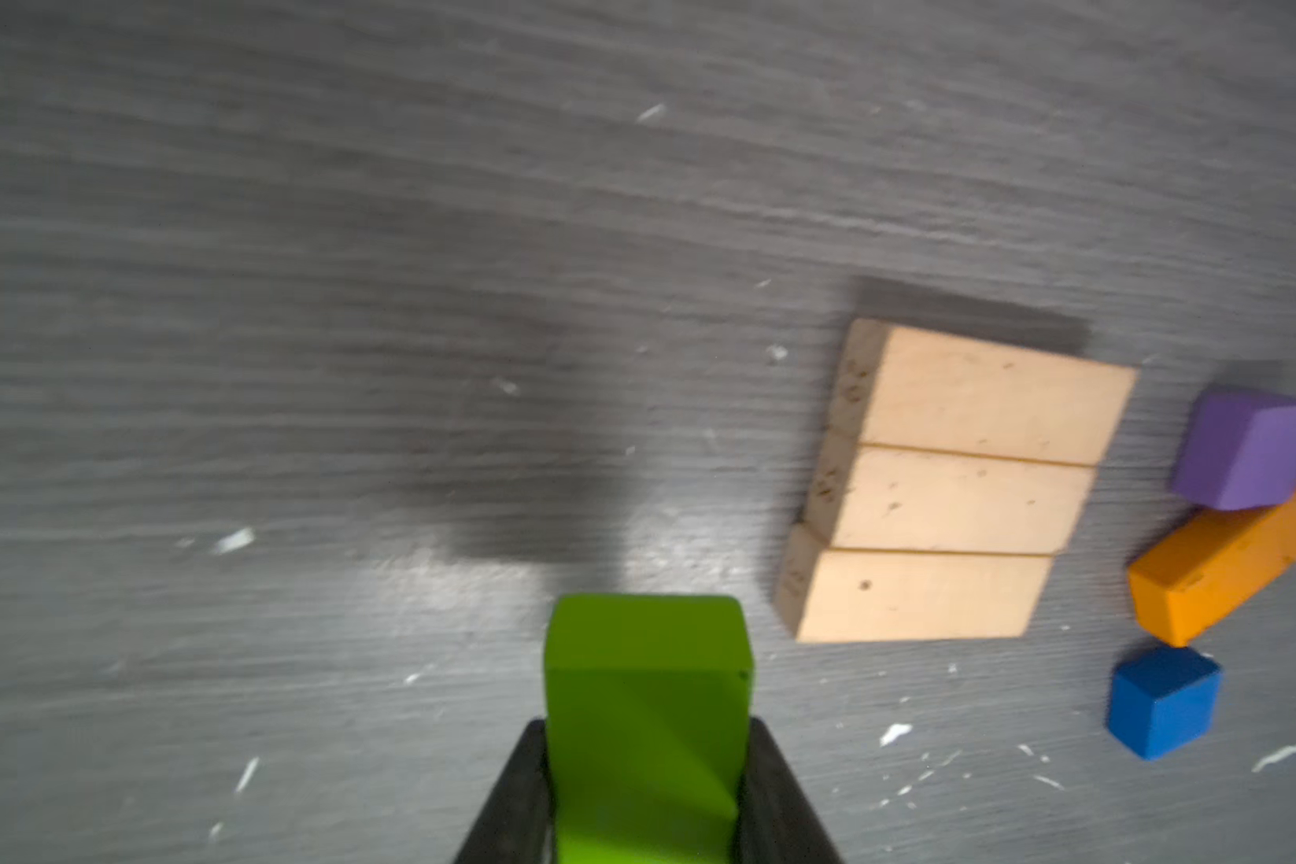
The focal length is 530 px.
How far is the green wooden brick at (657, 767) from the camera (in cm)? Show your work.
Actual span ≈ 2.7 cm
Edge pixels: (550, 766), (742, 769)
Span in pixels = √((742 - 550)² + (769 - 766)²) = 192 px
Distance = focal length · actual span / span in pixels = 530 · 2.7 / 192 = 7.5 cm
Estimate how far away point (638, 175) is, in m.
0.10
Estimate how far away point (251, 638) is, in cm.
11.3
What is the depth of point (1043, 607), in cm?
17.3
